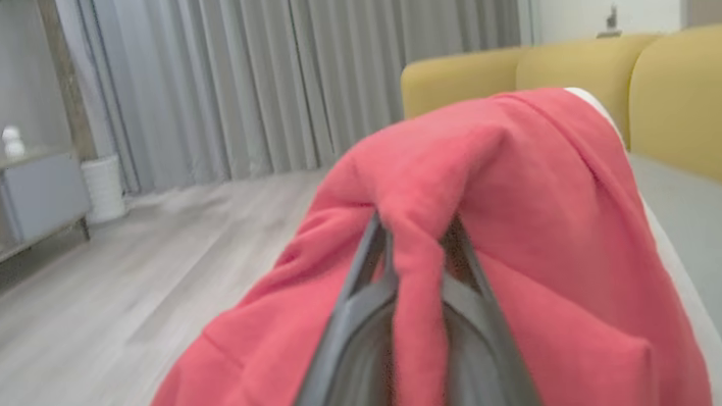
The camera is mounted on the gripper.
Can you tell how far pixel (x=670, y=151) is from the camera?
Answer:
126.0 centimetres.
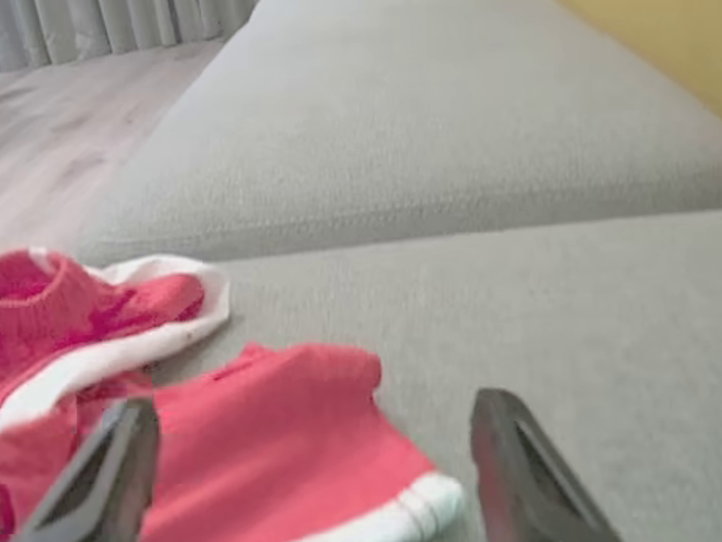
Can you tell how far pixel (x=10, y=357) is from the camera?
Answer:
27.5 centimetres.
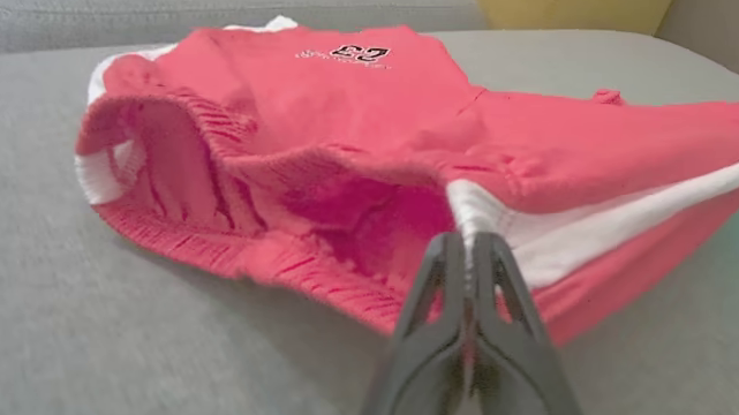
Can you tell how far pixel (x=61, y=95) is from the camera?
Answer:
30.4 centimetres.
